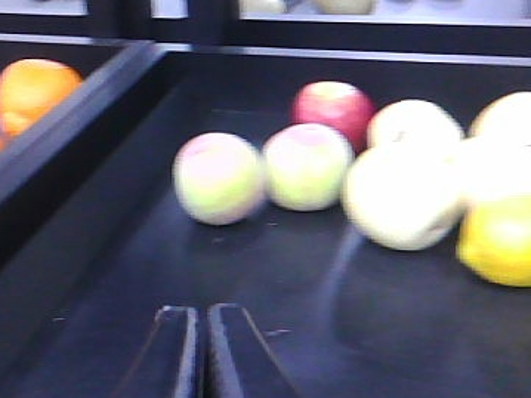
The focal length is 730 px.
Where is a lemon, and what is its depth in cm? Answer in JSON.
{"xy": [519, 241], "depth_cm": 50.8}
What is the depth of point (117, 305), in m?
0.552
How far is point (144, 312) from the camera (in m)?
0.542
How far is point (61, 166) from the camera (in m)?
0.631
